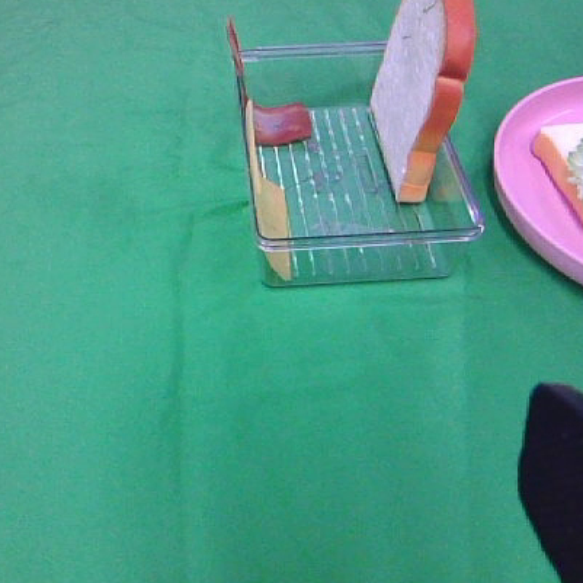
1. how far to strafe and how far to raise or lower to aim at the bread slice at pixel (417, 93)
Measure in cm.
right by 12, up by 1
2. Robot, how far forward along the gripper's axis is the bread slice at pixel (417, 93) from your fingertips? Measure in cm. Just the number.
35
